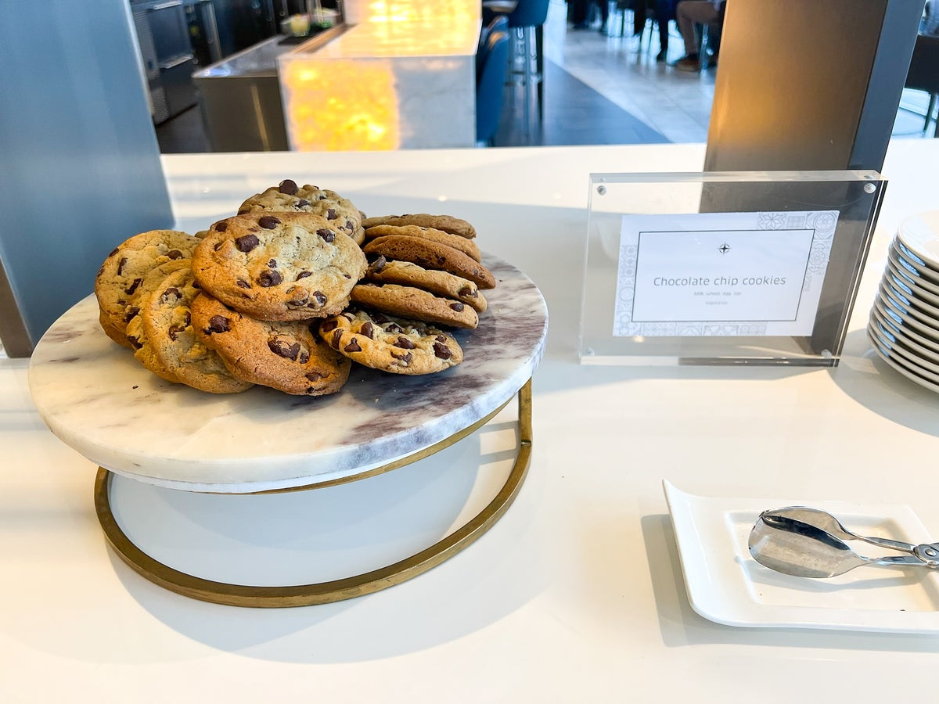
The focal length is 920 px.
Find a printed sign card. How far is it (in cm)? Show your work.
Pixel: (721, 272)
Opposite edges: (616, 283), (826, 263)
Span in pixels = sqrt((826 - 616)**2 + (283 - 263)**2) = 211 px
Actual span ~ 14.4 cm
Distance from the camera = focal length * actual span / span in pixels = 920 * 14.4 / 211 = 62.8 cm
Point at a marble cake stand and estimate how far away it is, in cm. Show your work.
Pixel: (285, 432)
Opposite edges: (66, 443), (529, 413)
Span in pixels = sqrt((529 - 66)**2 + (443 - 413)**2) = 464 px
Actual span ~ 23.6 cm
Distance from the camera = focal length * actual span / span in pixels = 920 * 23.6 / 464 = 46.8 cm
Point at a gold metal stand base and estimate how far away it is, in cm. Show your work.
Pixel: (332, 586)
Opposite edges: (147, 578), (516, 496)
Span in pixels = sqrt((516 - 147)**2 + (578 - 496)**2) = 378 px
Actual span ~ 20.5 cm
Distance from the camera = focal length * actual span / span in pixels = 920 * 20.5 / 378 = 49.9 cm
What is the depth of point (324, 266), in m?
0.48
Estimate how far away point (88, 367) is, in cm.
50.2
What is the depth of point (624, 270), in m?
0.63
